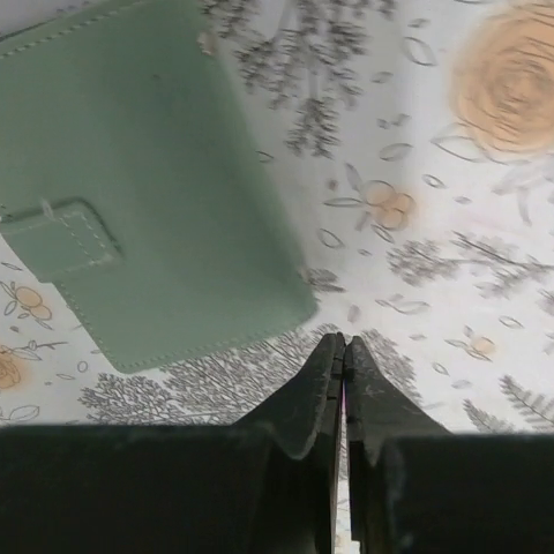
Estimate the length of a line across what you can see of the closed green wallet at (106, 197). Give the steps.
True size ≈ 7.9 cm
Endpoints: (5, 238), (252, 139)
Size in pixels = √((252 - 5)² + (238 - 139)²) = 266 px
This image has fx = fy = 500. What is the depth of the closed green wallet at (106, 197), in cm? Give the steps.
Depth = focal length × true size / size in pixels = 500 × 7.9 / 266 = 14.8 cm
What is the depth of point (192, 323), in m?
0.165
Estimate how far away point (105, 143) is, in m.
0.135
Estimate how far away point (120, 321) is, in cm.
16.4
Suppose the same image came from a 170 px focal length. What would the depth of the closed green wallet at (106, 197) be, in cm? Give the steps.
Depth = focal length × true size / size in pixels = 170 × 7.9 / 266 = 5.0 cm
